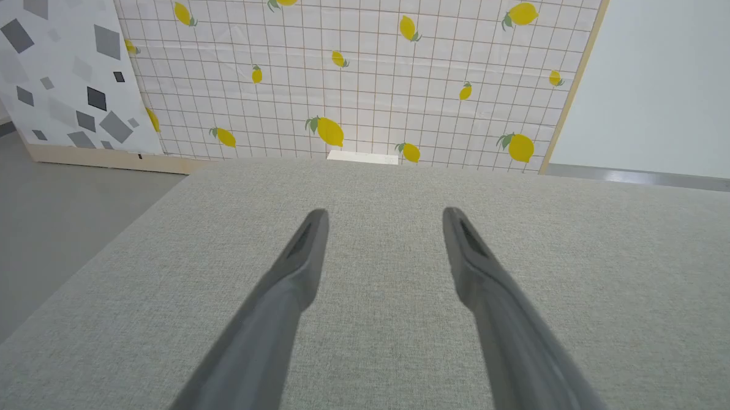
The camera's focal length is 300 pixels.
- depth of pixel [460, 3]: 28 in
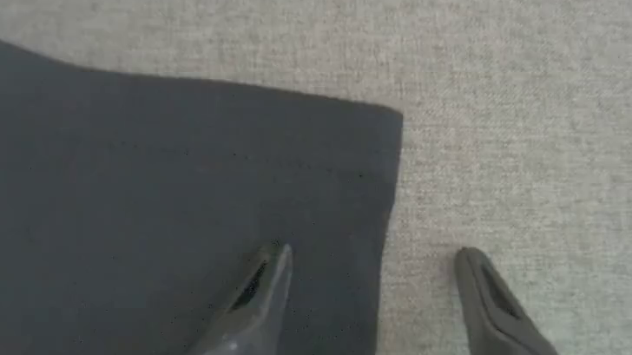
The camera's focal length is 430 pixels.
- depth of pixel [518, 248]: 4 in
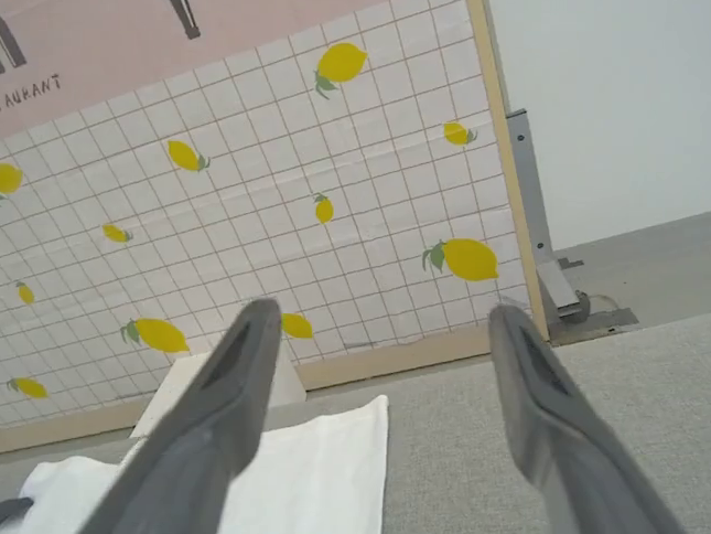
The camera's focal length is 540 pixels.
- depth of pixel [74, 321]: 41 in
